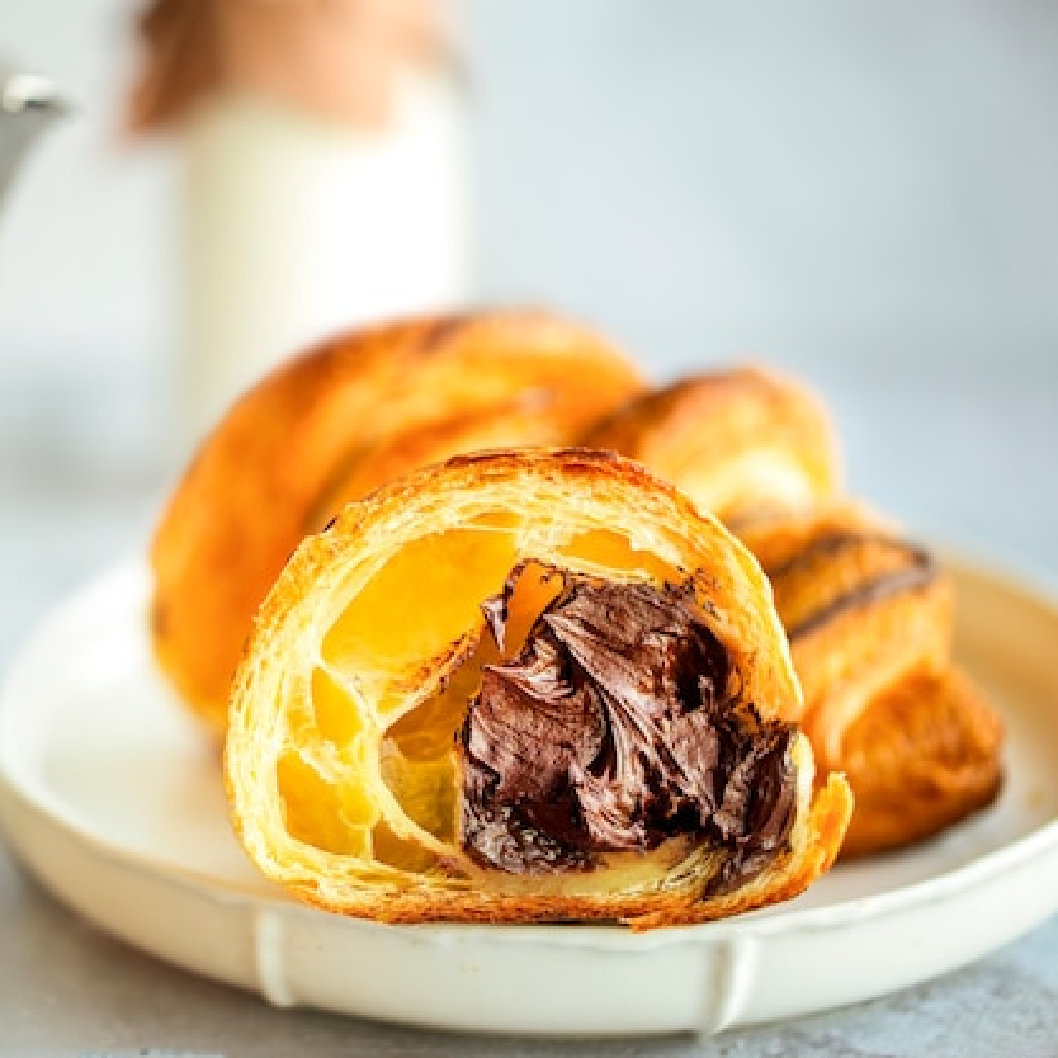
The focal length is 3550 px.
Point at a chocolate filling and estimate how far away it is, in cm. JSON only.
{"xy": [617, 739], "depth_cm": 42.6}
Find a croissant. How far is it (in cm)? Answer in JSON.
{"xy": [529, 709], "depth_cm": 42.9}
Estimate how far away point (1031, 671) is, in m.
0.538
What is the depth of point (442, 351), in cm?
51.5
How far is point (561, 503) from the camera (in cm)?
42.7
